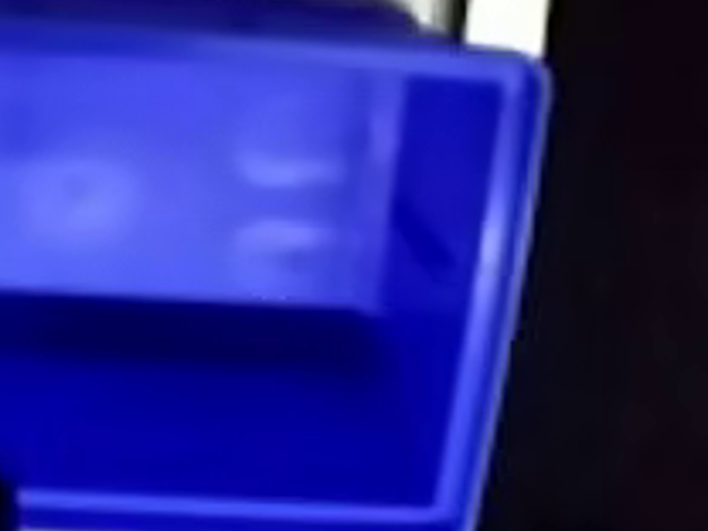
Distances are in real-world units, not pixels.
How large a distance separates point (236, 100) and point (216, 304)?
5.1cm

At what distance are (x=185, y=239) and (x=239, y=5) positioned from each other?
66mm

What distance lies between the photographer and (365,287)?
325 mm

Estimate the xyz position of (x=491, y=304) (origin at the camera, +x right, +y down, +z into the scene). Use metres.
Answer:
(0.027, 0.008, 0.258)

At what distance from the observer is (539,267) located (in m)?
1.375

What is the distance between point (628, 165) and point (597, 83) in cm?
9.7

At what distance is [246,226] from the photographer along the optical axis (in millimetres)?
315

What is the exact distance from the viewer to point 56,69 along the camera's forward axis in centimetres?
29.4

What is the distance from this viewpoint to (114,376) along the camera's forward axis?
0.299 m

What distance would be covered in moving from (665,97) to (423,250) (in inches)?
43.82

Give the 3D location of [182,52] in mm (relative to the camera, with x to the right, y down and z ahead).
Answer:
(-30, -38, 228)

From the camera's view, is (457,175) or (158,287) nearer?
(457,175)

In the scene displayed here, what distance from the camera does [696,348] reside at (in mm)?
1459

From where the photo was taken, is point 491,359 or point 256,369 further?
point 256,369

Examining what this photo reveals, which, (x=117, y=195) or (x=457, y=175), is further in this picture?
(x=117, y=195)

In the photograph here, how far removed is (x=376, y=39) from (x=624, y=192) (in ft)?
3.796

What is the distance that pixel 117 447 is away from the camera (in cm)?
27.2

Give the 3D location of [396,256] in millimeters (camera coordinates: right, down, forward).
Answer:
(10, -2, 314)

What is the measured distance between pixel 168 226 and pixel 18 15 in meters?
0.096

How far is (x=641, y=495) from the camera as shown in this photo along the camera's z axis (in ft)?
4.950

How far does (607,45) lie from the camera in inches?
51.68
